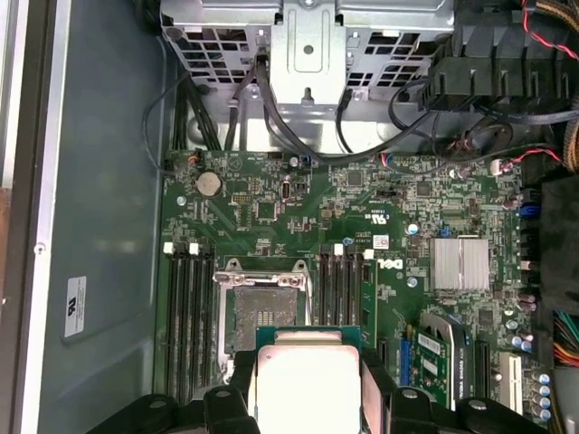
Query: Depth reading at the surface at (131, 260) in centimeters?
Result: 25.4
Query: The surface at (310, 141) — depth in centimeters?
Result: 32.0
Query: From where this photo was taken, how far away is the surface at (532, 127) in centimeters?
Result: 29.1
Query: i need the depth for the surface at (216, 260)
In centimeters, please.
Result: 29.9
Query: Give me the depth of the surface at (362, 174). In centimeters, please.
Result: 30.4
